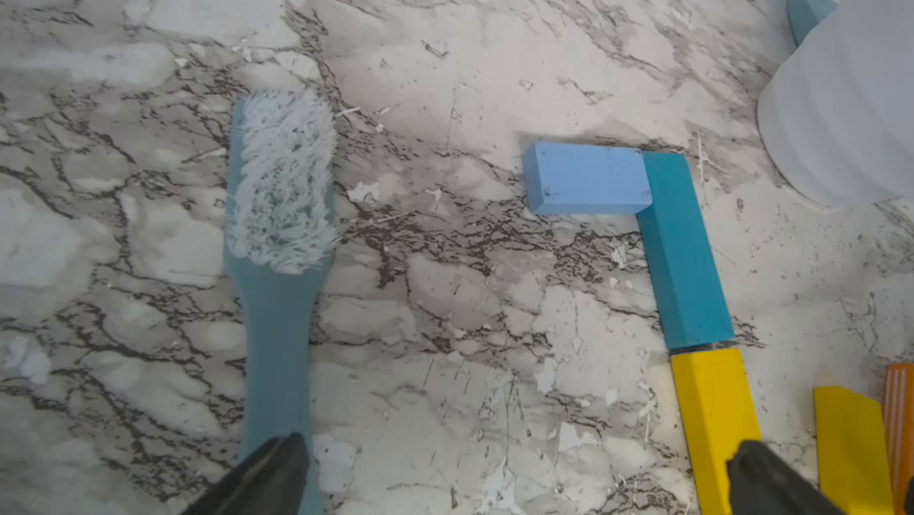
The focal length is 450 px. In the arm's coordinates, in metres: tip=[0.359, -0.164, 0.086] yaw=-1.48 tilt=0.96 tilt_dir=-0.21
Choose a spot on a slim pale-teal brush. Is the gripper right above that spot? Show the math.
Slim pale-teal brush: at (281, 186)
Where the gripper would land: (427, 443)
Gap right in the image ≈ -0.061 m
Gap up in the image ≈ 0.077 m
Image right, in the arm's axes = (cos(yaw), sin(yaw)) = (cos(-1.48), sin(-1.48)) = (0.091, -0.996)
Image up, in the arm's axes = (-sin(yaw), cos(yaw)) = (0.996, 0.091)
Move = gap right × image right + gap up × image up = -0.061 × (0.091, -0.996) + 0.077 × (0.996, 0.091) = (0.071, 0.068) m
Goal = tip + move = (0.359, -0.164) + (0.071, 0.068) = (0.430, -0.096) m
Distance to move = √(0.071² + 0.068²) = 0.098 m
Lined up (within 0.02 m)? 0.098 ≥ 0.02, so no
